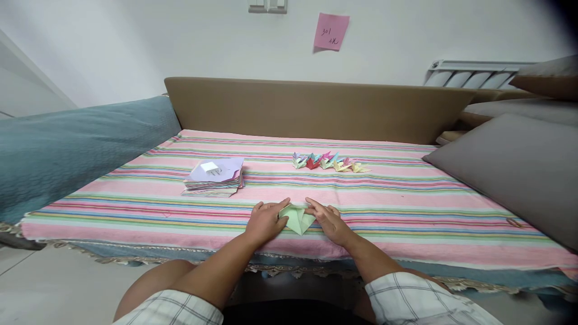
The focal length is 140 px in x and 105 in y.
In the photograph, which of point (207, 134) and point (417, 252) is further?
point (207, 134)

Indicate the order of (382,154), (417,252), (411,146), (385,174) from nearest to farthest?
(417,252)
(385,174)
(382,154)
(411,146)

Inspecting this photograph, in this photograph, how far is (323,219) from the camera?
0.285m

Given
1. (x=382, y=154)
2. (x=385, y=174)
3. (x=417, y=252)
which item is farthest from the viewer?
(x=382, y=154)

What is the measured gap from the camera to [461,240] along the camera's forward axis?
330mm

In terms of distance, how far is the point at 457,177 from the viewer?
55.2 cm

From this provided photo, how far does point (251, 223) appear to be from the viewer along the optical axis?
12.63 inches

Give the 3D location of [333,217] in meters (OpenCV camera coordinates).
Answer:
(0.107, 0.154, 0.306)

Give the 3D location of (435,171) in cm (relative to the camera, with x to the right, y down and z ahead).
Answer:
(60.7, 4.6, 57.6)

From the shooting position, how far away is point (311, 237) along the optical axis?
33.8 centimetres

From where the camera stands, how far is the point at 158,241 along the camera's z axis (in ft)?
1.143

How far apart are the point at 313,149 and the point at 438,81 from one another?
0.873 meters

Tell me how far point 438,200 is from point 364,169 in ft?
0.752

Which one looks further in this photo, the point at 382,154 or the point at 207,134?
the point at 207,134

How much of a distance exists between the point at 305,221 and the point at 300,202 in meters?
0.068

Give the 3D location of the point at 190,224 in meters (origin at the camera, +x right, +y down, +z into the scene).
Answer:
(-0.222, 0.196, 0.346)

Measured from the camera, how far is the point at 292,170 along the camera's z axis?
21.69 inches

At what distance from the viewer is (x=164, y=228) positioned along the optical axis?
343 mm

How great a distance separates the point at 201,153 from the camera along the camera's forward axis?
62.0 centimetres

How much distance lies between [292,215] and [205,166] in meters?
0.310

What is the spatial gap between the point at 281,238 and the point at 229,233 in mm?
119

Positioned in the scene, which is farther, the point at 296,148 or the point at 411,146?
the point at 411,146

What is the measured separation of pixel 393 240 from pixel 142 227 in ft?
1.936
